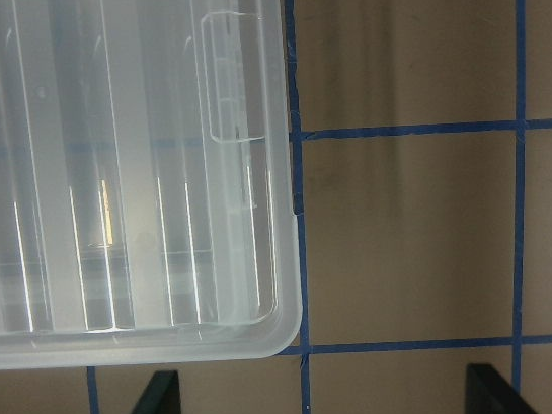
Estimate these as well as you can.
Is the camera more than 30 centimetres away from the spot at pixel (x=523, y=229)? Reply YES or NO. YES
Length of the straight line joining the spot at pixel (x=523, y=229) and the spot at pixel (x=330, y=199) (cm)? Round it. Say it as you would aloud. Twenty-one centimetres
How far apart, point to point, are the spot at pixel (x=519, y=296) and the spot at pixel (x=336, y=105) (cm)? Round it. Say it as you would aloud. Twenty-nine centimetres
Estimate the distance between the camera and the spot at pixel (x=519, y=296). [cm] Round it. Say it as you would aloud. Fifty-one centimetres
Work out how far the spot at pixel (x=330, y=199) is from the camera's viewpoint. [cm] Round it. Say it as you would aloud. Fifty centimetres
